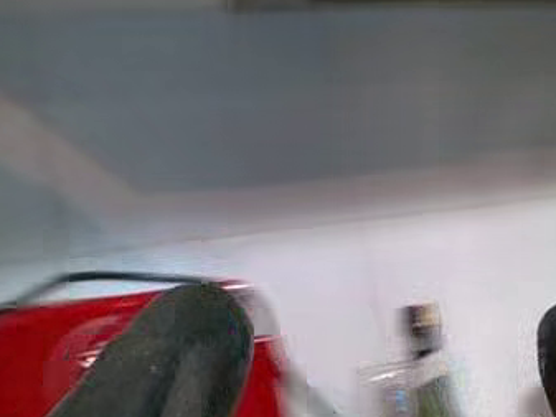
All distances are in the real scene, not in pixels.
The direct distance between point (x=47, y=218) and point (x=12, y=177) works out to 4 centimeters.
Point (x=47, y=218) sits 60 centimeters from the camera.
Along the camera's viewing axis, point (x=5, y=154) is 60 centimeters out.
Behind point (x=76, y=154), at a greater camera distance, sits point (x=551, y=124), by 17 centimeters.
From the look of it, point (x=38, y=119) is 61 centimeters from the camera.
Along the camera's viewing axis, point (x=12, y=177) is 60 centimeters out.
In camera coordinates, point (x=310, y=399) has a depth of 60 centimeters.
